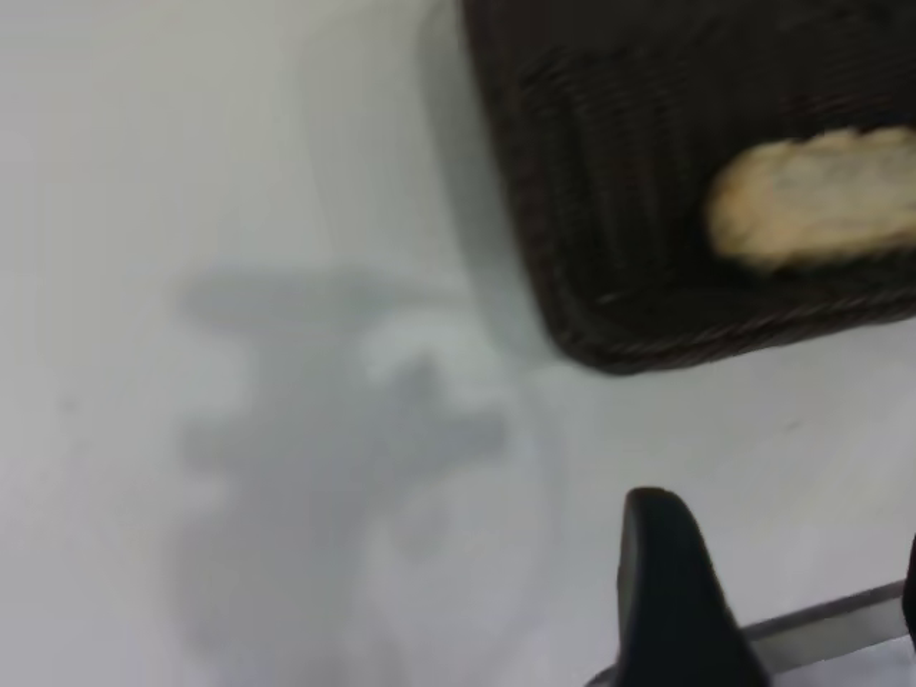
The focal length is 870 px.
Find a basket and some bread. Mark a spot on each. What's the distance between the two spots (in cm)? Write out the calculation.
Basket: at (603, 215), depth: about 45.1 cm
Bread: at (816, 193), depth: about 41.4 cm
Offset across the image: about 9.4 cm
Depth offset = 45.1 - 41.4 = 3.7 cm
Total distance = sqrt(offset across the image^2 + depth offset^2) = sqrt(9.4^2 + 3.7^2) = 10.1 cm
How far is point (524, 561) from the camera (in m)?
0.468
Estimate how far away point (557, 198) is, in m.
0.448
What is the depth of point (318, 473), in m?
0.452
